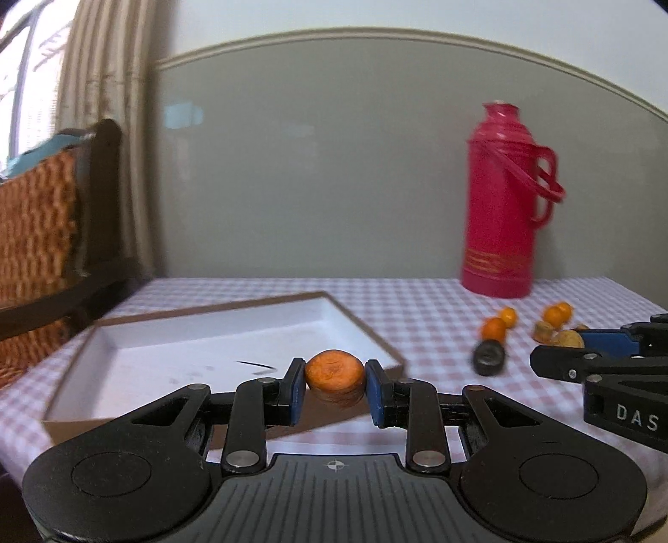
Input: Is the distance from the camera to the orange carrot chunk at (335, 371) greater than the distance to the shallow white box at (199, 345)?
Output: no
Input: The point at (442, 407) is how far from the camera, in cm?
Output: About 9.0 centimetres.
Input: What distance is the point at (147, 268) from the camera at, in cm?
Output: 67.9 centimetres or so.
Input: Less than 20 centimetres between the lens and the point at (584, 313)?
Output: no
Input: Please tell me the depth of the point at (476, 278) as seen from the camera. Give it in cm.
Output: Somewhere near 55.8 centimetres.
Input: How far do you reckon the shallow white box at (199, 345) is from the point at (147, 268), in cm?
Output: They're about 42.8 centimetres apart.
